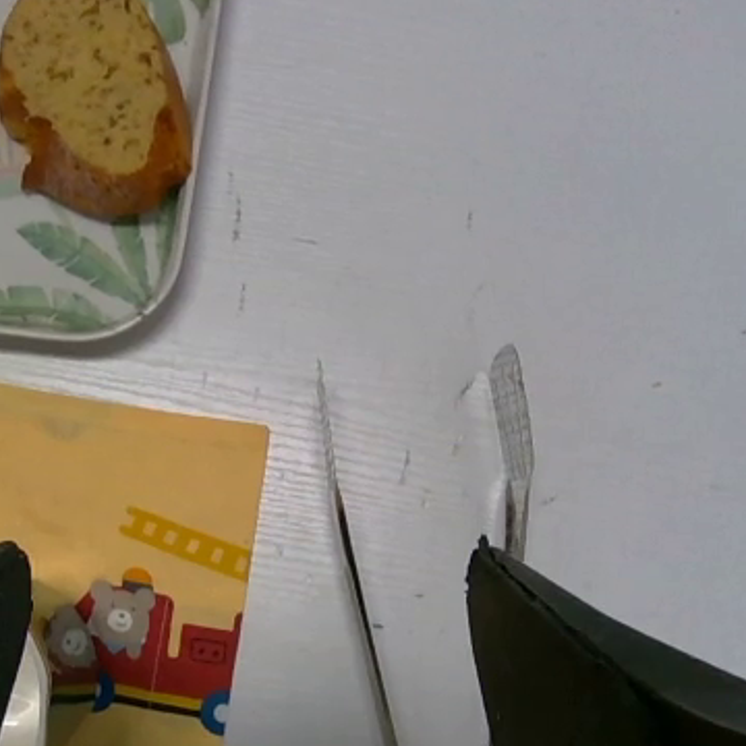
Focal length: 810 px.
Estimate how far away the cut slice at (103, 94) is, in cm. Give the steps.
True size ≈ 8.0 cm
Endpoints: (5, 128), (174, 70)
Size in the image = √((174 − 5)² + (128 − 70)²) = 179 px
Depth = focal length × true size ÷ size in the image = 810 × 8.0 ÷ 179 = 36.2 cm
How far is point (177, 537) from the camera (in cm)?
34.6
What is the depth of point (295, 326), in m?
0.361
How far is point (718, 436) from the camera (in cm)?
36.1
